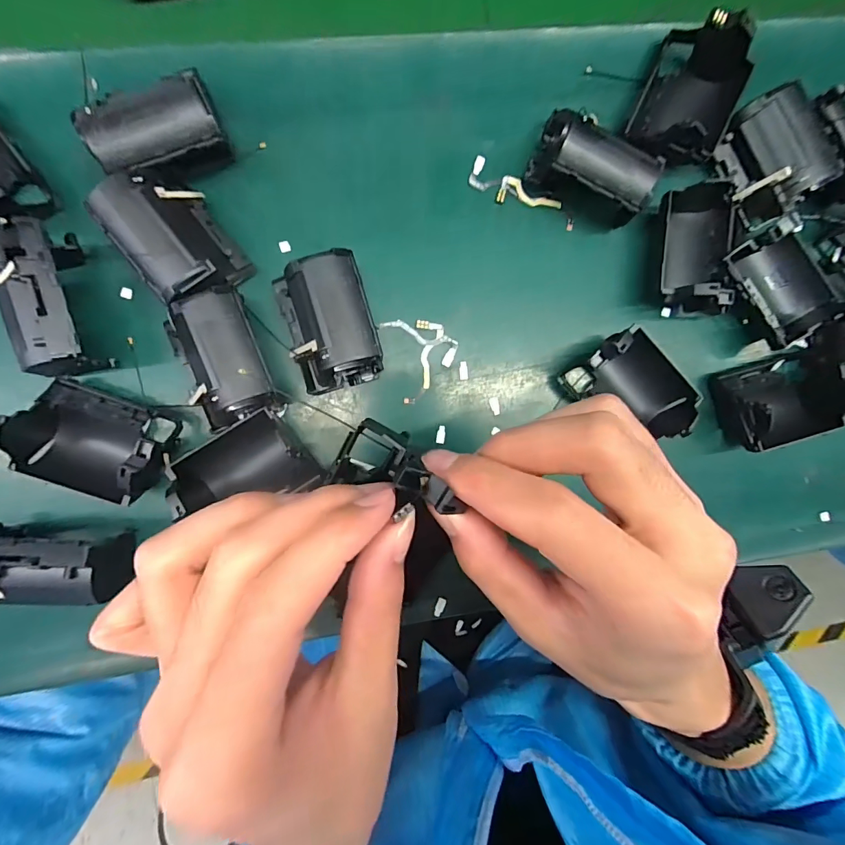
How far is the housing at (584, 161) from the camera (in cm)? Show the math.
Edge pixels: (536, 146), (653, 194)
True size ≈ 7.5 cm
Apparent size = √((653 − 536)² + (194 − 146)²) = 126 px
Focal length ≈ 430 px
Depth = focal length × true size / apparent size = 430 × 7.5 / 126 = 25.6 cm
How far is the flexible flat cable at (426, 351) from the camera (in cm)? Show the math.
Edge pixels: (382, 322), (427, 390)
True size ≈ 5.2 cm
Apparent size = √((427 − 382)² + (390 − 322)²) = 82 px
Depth = focal length × true size / apparent size = 430 × 5.2 / 82 = 27.3 cm
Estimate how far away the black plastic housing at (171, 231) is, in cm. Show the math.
Edge pixels: (120, 173), (204, 288)
True size ≈ 7.9 cm
Apparent size = √((204 − 120)² + (288 − 173)²) = 142 px
Depth = focal length × true size / apparent size = 430 × 7.9 / 142 = 23.9 cm
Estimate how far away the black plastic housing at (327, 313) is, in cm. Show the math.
Edge pixels: (310, 255), (346, 387)
True size ≈ 7.9 cm
Apparent size = √((346 − 310)² + (387 − 255)²) = 137 px
Depth = focal length × true size / apparent size = 430 × 7.9 / 137 = 24.8 cm
